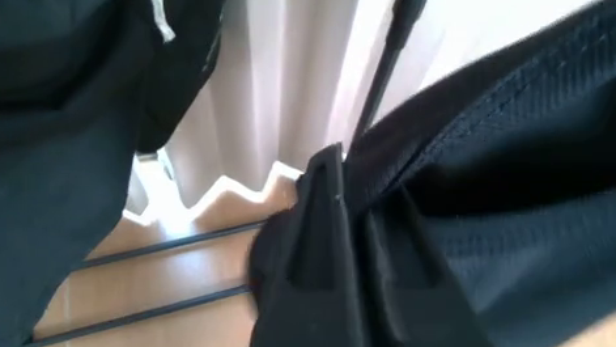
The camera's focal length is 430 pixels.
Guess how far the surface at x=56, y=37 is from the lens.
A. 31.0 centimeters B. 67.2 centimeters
A.
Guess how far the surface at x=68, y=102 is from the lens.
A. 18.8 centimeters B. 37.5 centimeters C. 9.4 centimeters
B.
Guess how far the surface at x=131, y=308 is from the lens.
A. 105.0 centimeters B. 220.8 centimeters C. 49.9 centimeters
A.
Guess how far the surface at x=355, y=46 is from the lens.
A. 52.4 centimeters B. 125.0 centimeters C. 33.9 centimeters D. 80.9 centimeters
D.
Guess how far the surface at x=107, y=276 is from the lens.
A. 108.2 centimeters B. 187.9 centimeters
A.
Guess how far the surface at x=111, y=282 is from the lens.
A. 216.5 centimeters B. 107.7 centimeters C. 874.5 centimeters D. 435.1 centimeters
B.
